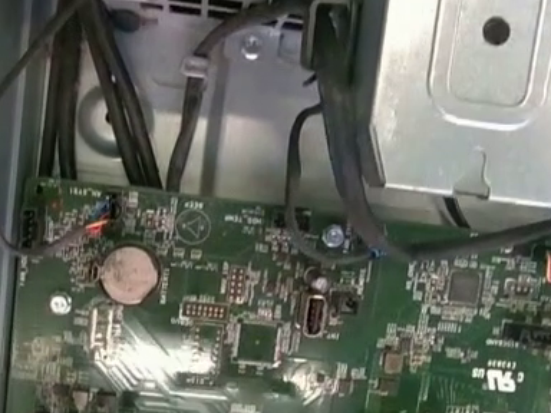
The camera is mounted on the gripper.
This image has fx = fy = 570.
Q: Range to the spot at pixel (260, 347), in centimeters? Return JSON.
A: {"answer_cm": 20.9}
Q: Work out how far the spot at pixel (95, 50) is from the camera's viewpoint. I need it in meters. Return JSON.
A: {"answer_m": 0.203}
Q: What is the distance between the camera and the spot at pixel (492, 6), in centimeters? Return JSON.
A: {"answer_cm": 12.7}
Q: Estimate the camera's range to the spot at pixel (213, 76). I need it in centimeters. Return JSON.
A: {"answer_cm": 21.6}
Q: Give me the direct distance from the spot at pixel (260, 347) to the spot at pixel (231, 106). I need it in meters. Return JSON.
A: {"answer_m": 0.091}
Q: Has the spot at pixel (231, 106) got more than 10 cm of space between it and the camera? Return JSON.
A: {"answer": true}
